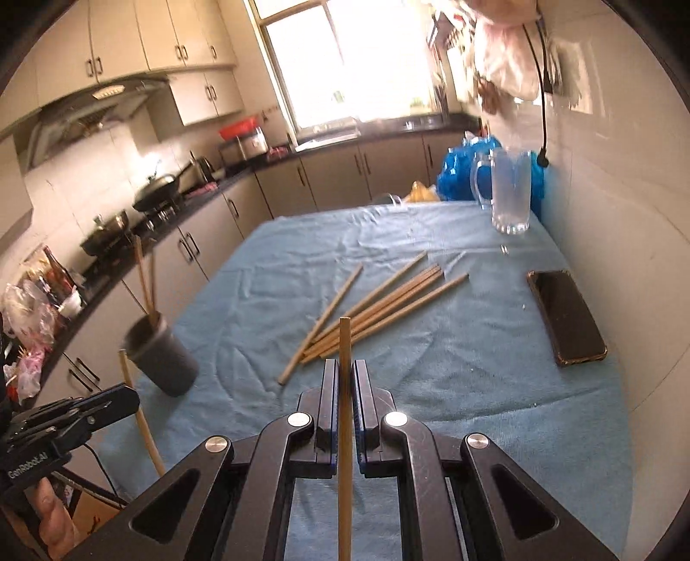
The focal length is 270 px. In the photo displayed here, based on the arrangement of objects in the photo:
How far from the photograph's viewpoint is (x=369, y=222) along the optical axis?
0.56m

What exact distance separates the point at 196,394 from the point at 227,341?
10.0cm

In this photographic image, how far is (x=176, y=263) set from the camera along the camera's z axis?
105.8 centimetres

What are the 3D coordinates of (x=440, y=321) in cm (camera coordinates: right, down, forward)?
(12.5, 2.9, 31.3)

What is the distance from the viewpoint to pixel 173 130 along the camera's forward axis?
1233mm

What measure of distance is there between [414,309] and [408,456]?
290mm

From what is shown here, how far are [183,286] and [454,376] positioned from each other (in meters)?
1.22

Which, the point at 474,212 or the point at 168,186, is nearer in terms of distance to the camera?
the point at 474,212

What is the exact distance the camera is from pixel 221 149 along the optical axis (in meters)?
1.48

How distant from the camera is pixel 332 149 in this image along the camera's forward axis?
1378 millimetres

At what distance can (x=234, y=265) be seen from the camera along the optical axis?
572 millimetres

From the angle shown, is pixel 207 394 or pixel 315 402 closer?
pixel 315 402

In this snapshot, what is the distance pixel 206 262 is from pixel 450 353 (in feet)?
4.25

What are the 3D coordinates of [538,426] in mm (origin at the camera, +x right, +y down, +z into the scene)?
(189, 122, 177)

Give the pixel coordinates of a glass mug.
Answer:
[509,194]

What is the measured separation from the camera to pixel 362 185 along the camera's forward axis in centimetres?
149.0

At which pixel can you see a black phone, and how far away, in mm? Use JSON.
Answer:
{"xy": [565, 315], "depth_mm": 244}

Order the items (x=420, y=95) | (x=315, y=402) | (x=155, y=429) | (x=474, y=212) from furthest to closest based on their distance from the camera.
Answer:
1. (x=420, y=95)
2. (x=474, y=212)
3. (x=155, y=429)
4. (x=315, y=402)

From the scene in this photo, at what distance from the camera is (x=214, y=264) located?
130.3 centimetres
